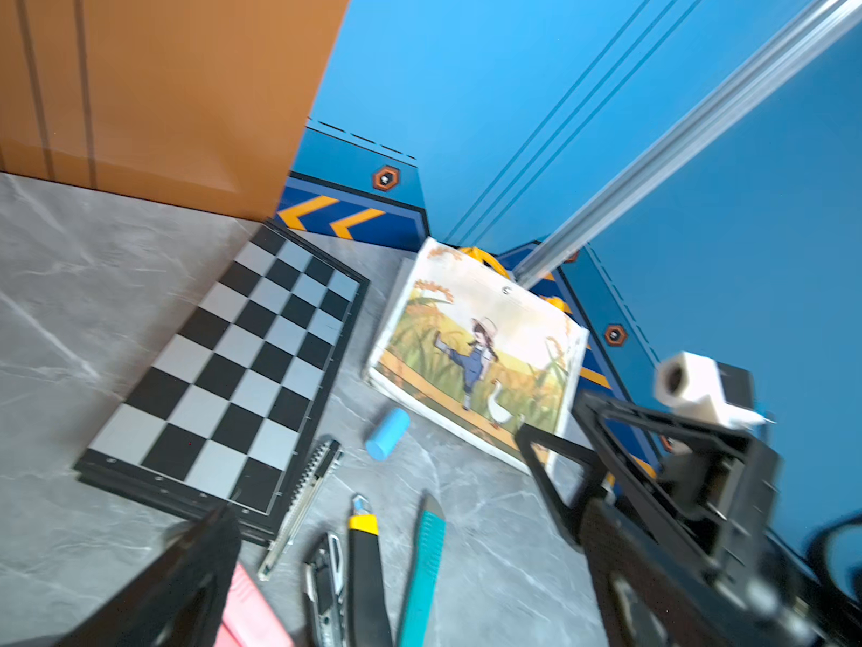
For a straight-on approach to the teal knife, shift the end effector 21 millimeters right and 297 millimeters down.
